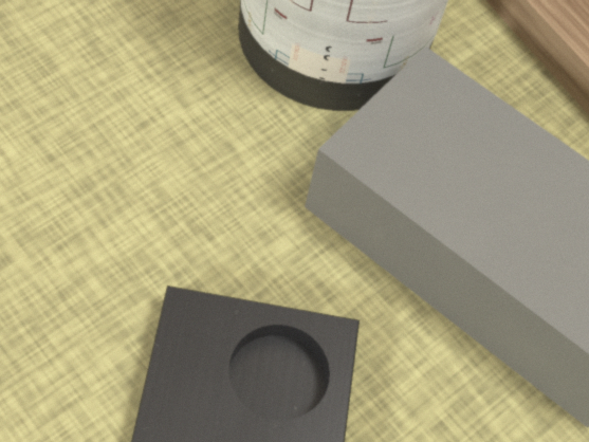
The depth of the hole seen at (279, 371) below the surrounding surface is 0.8 cm.
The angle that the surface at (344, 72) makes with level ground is 90°.
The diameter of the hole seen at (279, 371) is 2.7 cm.
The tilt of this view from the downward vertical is 30°.
